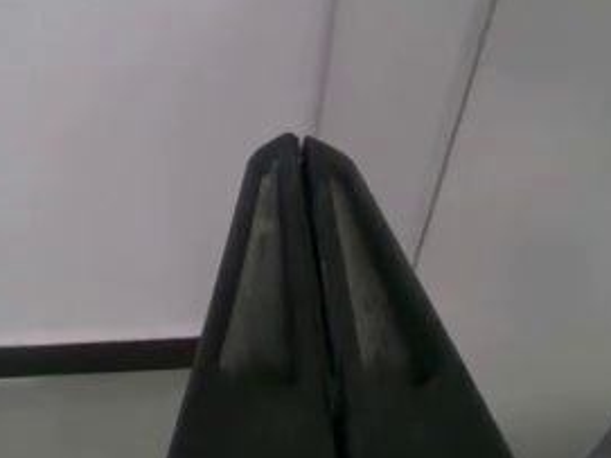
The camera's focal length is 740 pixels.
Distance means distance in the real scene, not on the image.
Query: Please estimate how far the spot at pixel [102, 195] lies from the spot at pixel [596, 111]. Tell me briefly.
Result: Approximately 46.8cm.
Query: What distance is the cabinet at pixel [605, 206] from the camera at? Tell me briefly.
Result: 46.9cm.
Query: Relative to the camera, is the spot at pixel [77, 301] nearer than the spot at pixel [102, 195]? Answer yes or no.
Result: no
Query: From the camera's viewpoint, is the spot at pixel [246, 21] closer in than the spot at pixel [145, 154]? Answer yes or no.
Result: yes
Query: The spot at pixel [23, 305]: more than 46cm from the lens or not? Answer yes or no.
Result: yes
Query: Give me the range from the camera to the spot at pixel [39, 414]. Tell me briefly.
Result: It's 88.0cm away.
